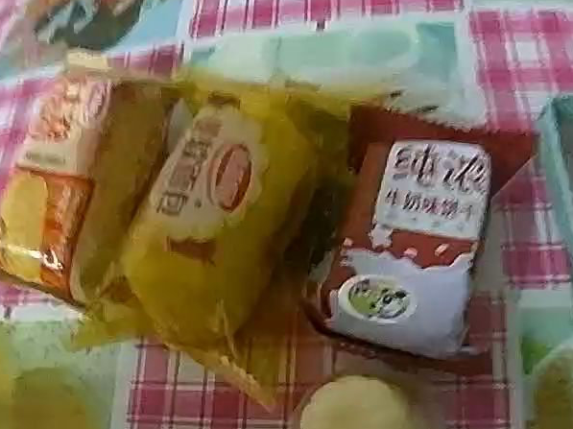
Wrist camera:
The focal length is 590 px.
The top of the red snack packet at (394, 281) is 1 inch above the table.
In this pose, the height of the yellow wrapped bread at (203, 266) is 2 inches.
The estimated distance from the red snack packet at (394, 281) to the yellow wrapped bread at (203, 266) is 2 inches.
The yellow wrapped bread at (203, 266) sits 6 inches from the camera.
